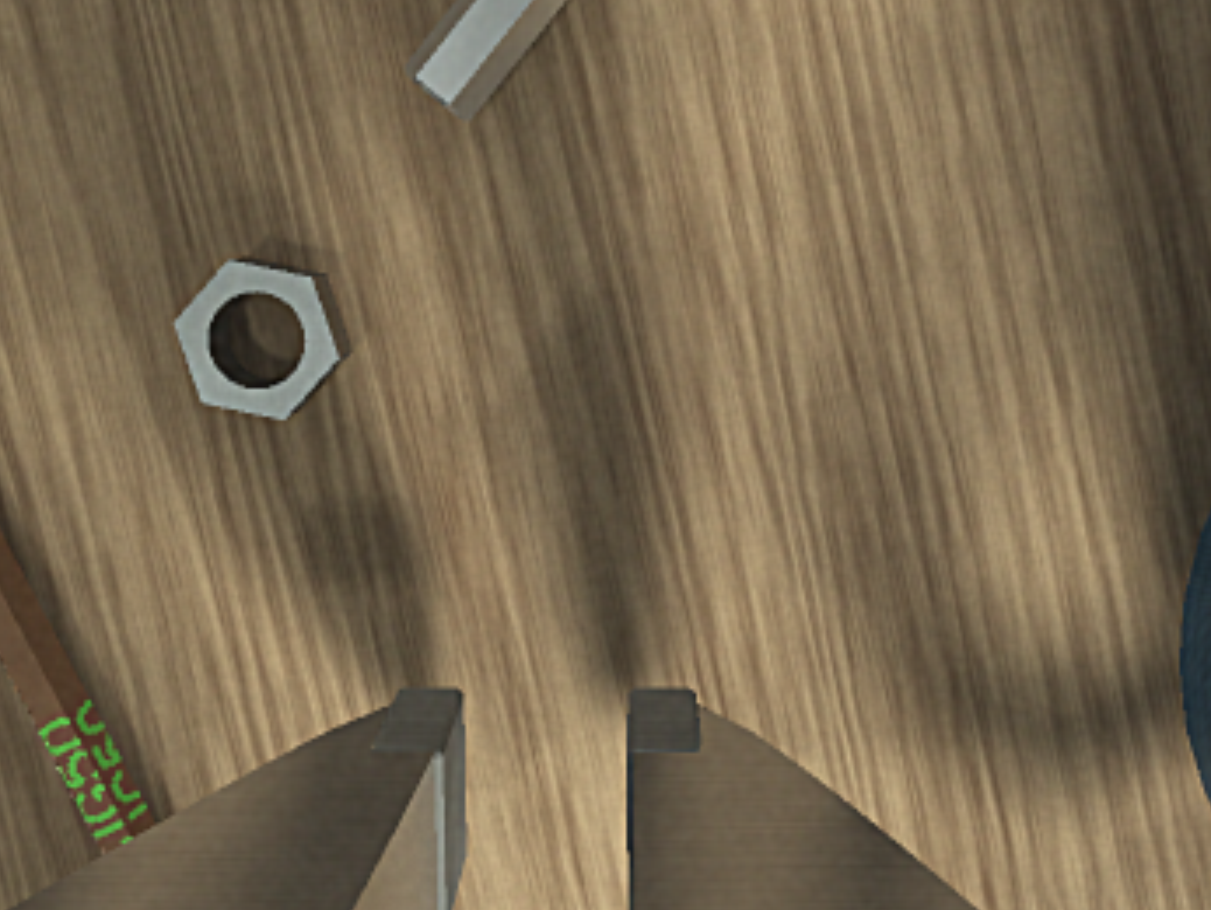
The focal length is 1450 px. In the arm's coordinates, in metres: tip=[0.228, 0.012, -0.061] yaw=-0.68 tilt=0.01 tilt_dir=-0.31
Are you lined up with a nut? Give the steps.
Nut: pixel (225, 365)
Spot straight below the gripper: (552, 733)
Gap right in the picture ≈ -0.036 m
Gap up in the picture ≈ 0.044 m
Picture right, in the arm's axes = (cos(yaw), sin(yaw)) = (cos(-0.68), sin(-0.68)) = (0.778, -0.629)
Picture up, in the arm's axes = (-sin(yaw), cos(yaw)) = (0.629, 0.778)
Move = gap right × picture right + gap up × picture up = -0.036 × (0.778, -0.629) + 0.044 × (0.629, 0.778) = (0.000, 0.057) m
Goal = tip + move = (0.228, 0.012) + (0.000, 0.057) = (0.228, 0.069) m
Distance to move = √(0.000² + 0.057²) = 0.057 m
Lined up (within 0.02 m)? 0.057 ≥ 0.02, so no
